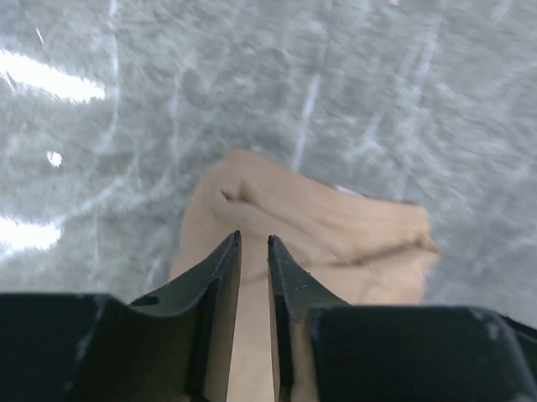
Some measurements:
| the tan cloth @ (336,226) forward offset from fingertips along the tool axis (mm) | 75 |
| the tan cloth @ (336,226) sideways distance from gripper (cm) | right: 6.1 |
